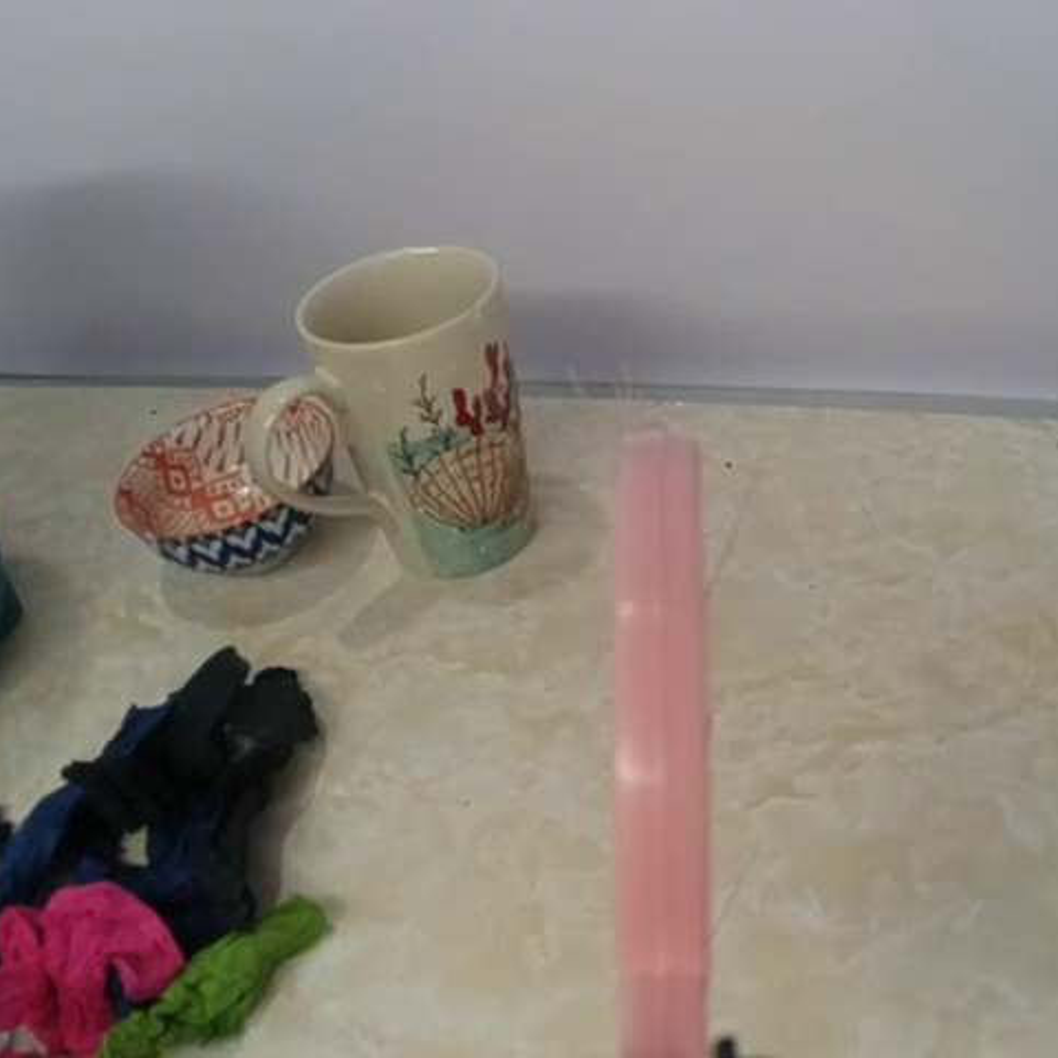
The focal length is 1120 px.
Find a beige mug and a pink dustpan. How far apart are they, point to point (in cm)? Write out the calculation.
Beige mug: at (441, 369), depth ≈ 46.6 cm
Pink dustpan: at (662, 638), depth ≈ 11.9 cm
Gap in the image plane ≈ 11.6 cm
Depth gap = 46.6 - 11.9 = 34.7 cm
Straight-line distance = sqrt(gap in the image plane^2 + depth gap^2) = sqrt(11.6^2 + 34.7^2) = 36.6 cm
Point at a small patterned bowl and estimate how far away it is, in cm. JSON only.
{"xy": [192, 501], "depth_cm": 58.4}
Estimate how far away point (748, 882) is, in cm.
39.7
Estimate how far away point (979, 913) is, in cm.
37.5
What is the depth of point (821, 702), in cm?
45.9
